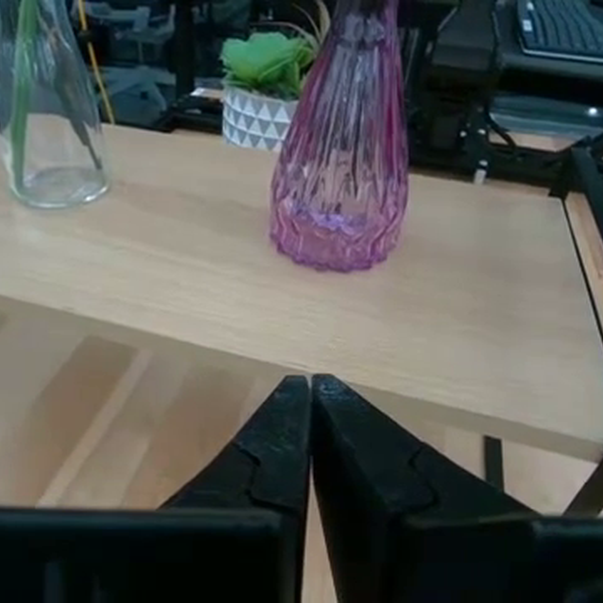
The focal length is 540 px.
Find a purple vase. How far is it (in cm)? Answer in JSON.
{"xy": [339, 190], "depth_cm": 24.7}
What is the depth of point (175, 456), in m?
0.354
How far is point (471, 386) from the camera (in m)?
0.215
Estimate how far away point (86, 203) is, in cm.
31.2
